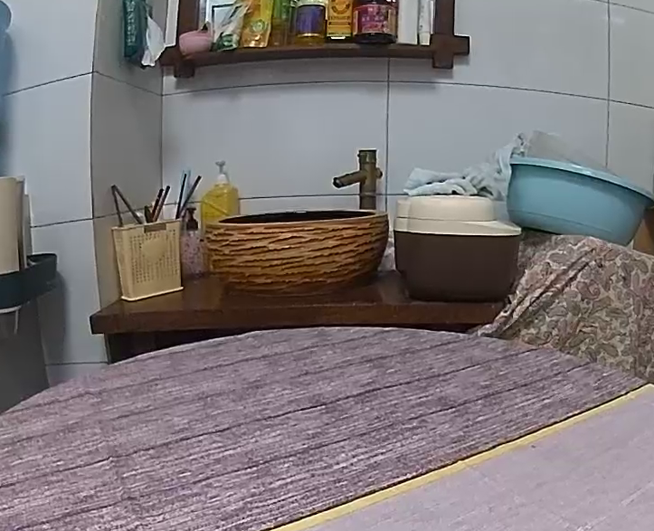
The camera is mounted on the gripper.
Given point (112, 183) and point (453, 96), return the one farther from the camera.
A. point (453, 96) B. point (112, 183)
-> A. point (453, 96)
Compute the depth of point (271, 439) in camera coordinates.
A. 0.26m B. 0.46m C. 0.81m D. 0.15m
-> B. 0.46m
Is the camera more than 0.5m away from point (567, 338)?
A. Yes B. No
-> A. Yes
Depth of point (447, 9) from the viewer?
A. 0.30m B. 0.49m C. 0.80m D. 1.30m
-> D. 1.30m
